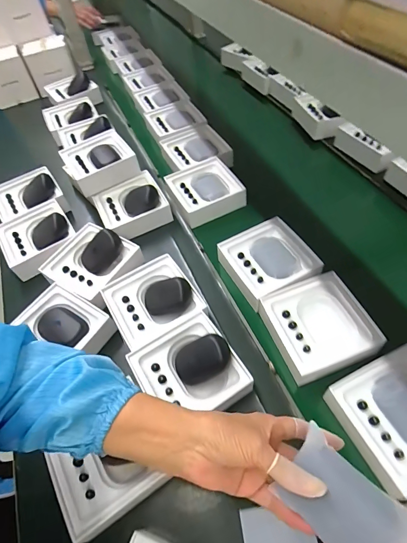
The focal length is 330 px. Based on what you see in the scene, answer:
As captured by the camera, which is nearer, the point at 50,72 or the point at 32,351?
the point at 32,351

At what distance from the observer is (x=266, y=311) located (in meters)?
0.516

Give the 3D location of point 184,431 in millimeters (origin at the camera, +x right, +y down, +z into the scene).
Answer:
(-17, 140, 285)

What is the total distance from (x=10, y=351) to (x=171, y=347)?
241 millimetres

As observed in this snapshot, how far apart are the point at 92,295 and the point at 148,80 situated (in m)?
0.812

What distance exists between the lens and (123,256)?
2.008 ft

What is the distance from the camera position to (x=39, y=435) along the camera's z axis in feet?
0.962

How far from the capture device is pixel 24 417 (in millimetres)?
295

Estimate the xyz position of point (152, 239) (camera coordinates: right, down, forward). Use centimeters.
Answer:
(-10.9, -6.7, 69.5)

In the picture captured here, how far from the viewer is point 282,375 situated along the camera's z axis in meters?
0.536

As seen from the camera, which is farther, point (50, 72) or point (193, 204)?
point (50, 72)

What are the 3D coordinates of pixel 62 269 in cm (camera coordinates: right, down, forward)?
(-26.0, -0.3, 60.2)

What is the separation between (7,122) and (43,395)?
127.1 centimetres

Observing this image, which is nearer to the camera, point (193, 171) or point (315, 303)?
point (315, 303)

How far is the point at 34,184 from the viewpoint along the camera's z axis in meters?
0.758

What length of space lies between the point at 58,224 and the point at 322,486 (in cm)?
59.9

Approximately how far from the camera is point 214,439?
27.7 centimetres

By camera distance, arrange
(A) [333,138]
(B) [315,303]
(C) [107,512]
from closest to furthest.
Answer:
(C) [107,512], (B) [315,303], (A) [333,138]

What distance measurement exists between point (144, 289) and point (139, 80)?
81.0cm

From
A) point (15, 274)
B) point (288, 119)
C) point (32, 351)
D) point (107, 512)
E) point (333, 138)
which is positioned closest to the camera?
point (32, 351)

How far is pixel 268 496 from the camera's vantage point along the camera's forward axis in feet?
0.975

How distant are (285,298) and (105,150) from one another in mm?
526

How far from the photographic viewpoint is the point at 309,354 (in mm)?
477
